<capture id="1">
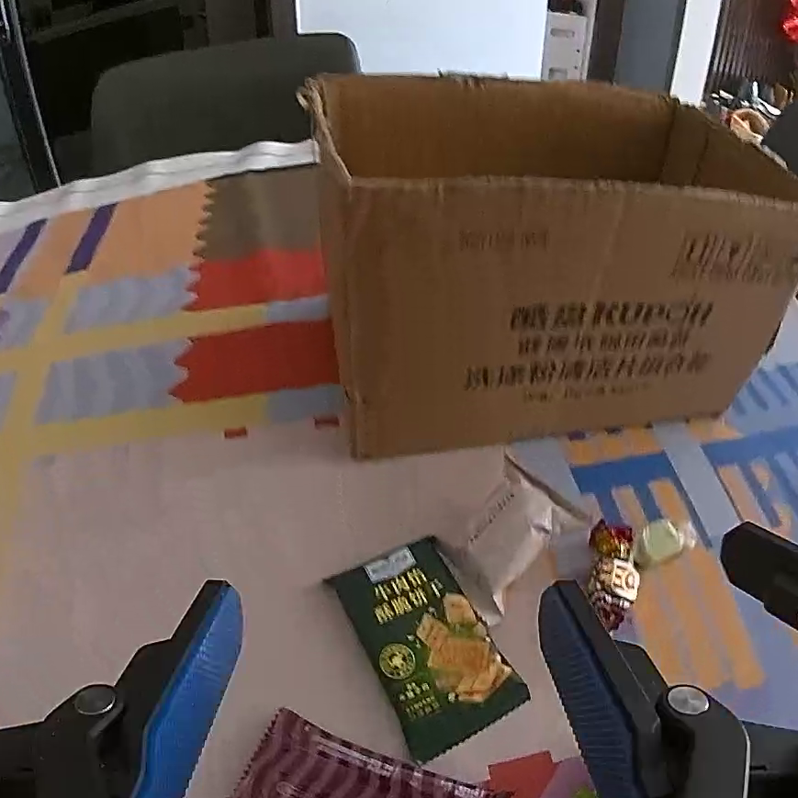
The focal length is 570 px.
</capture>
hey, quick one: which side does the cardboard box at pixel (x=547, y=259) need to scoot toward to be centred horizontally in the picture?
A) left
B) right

A

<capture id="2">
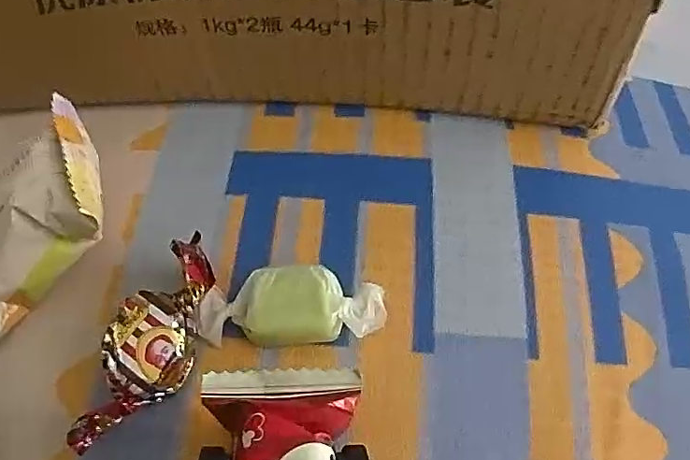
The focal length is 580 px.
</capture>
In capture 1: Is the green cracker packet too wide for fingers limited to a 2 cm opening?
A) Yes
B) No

A

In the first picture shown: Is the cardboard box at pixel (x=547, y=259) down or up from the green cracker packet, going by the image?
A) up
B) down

A

